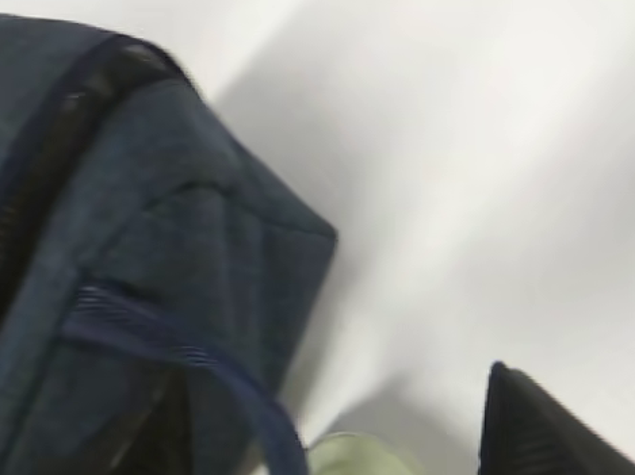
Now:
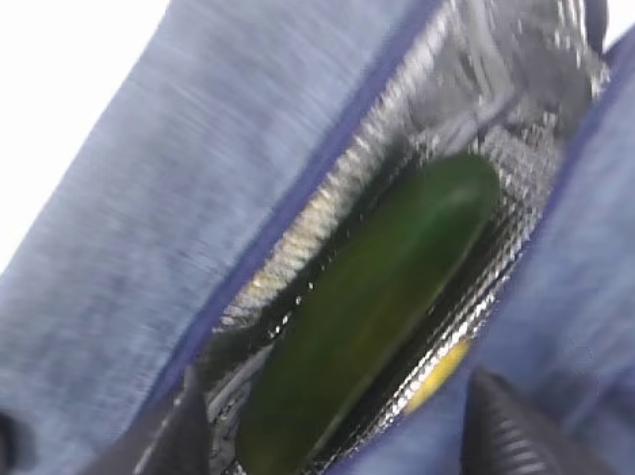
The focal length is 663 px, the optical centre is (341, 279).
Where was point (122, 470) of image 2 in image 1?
on the gripper
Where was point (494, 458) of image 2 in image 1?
on the gripper
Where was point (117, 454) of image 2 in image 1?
on the gripper
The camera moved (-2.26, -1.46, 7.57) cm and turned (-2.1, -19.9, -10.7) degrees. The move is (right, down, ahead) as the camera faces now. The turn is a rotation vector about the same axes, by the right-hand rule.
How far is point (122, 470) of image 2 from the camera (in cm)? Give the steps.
In image 1: it moves with the camera, so can't triangulate
Depth ≈ 8.6 cm
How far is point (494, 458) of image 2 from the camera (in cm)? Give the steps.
In image 1: it moves with the camera, so can't triangulate
Depth ≈ 10.1 cm
